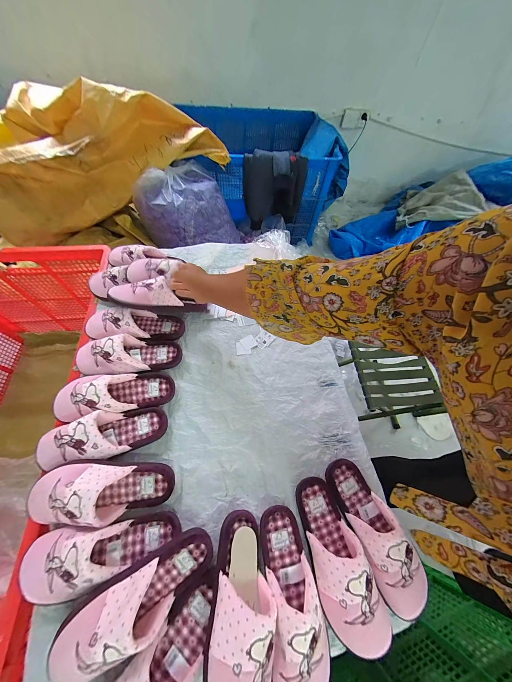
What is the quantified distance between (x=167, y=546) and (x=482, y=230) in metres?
0.565

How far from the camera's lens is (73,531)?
0.383 m

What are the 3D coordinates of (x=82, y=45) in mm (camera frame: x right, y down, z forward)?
(-925, -1580, 1207)

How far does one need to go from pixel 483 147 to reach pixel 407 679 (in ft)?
8.565

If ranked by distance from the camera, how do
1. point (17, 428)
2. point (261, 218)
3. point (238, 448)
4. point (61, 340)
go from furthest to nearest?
point (261, 218) > point (61, 340) > point (17, 428) > point (238, 448)

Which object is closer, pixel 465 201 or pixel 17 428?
pixel 17 428

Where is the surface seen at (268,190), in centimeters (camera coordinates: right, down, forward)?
(6.8, -79.5, 119.8)

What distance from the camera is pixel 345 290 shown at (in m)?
0.232

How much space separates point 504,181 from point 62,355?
273.6cm

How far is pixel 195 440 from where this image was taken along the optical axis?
517mm

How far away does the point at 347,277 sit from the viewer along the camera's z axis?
0.759 ft

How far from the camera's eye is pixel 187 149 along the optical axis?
102.0cm

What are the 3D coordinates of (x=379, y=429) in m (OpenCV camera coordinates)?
(0.576, 0.412, 1.057)

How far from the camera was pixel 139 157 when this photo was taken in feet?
3.169

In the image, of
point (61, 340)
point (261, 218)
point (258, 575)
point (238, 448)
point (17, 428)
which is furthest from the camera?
point (261, 218)

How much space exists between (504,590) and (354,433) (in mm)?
364

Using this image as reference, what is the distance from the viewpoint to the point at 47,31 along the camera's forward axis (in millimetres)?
1172

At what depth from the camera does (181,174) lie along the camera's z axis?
3.399 ft

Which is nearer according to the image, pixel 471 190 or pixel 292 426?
pixel 292 426

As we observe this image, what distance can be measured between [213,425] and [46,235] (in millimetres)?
1226

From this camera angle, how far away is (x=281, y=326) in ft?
1.140

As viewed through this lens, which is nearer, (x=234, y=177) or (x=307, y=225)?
(x=234, y=177)

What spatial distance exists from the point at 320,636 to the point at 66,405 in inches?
23.92
